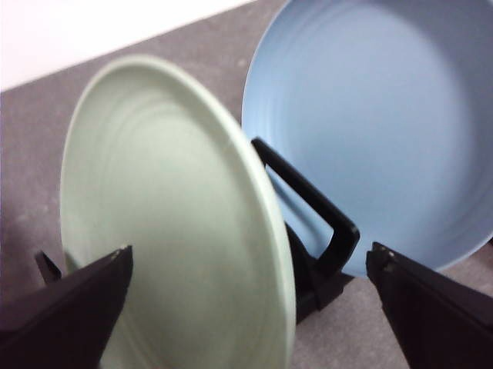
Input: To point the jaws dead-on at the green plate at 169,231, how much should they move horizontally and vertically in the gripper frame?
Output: left 0.046 m, down 0.020 m
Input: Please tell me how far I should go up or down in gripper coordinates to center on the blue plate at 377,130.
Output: up 0.024 m
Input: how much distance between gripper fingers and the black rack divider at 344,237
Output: 0.107 m
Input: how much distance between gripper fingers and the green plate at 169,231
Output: 0.077 m
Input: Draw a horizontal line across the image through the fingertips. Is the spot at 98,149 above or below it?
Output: above
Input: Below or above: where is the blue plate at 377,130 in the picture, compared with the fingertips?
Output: above
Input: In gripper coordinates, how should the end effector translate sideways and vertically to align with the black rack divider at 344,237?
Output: right 0.059 m, down 0.037 m
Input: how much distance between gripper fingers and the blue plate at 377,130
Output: 0.148 m
